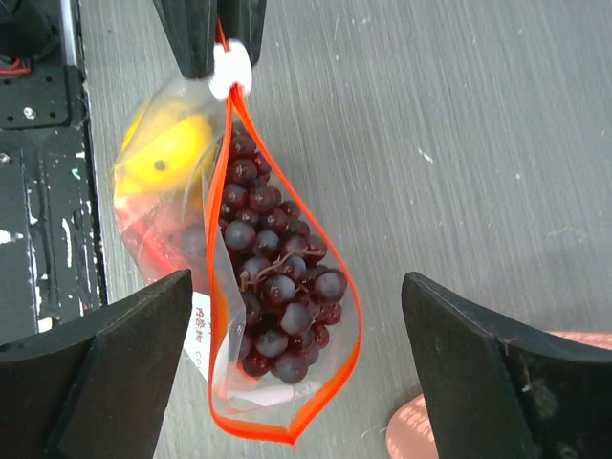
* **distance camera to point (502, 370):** 7.5 cm
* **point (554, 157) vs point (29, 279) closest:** point (29, 279)
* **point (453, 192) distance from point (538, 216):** 11.6 cm
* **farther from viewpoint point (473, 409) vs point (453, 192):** point (453, 192)
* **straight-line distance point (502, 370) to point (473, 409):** 1.9 cm
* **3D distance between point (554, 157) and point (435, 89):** 17.8 cm
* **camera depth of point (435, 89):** 46.7 cm
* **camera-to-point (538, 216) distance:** 46.3 cm
